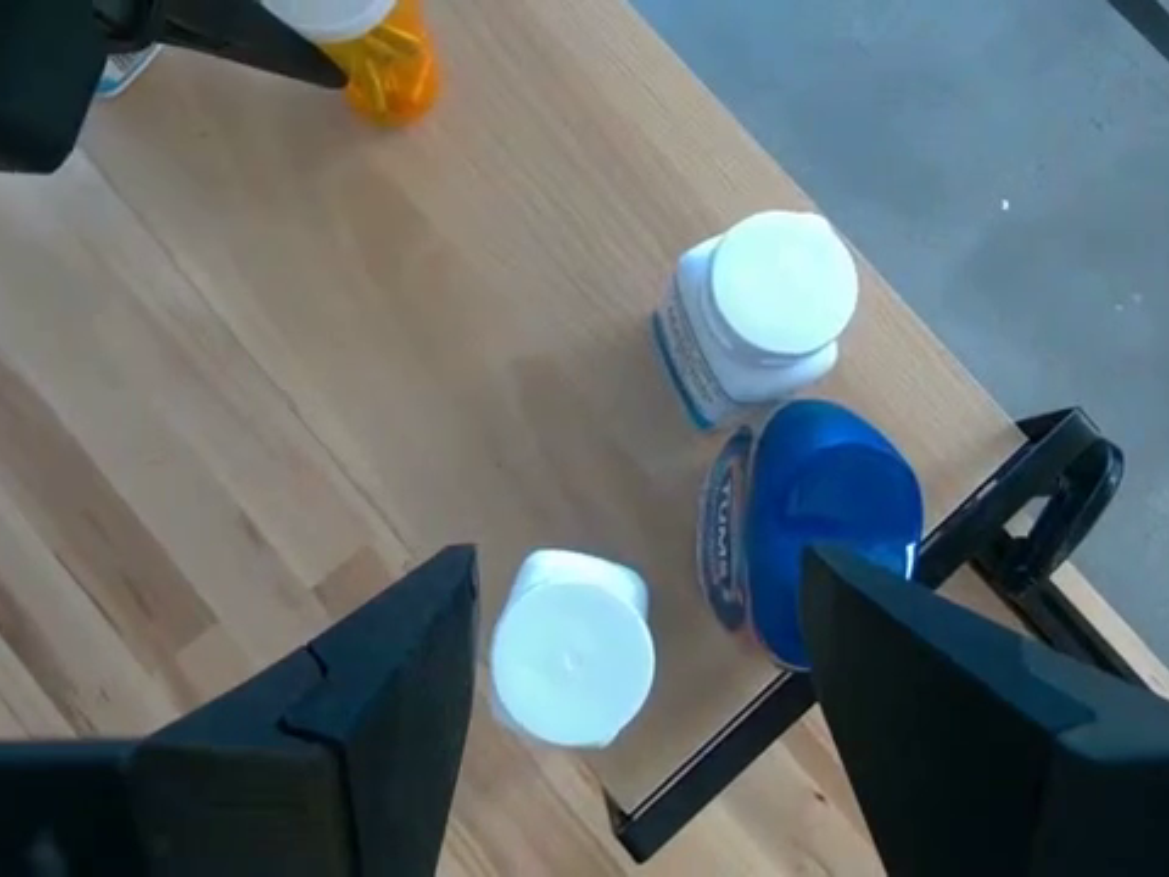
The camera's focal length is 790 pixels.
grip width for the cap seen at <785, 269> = 39 mm
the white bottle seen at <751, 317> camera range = 202 mm
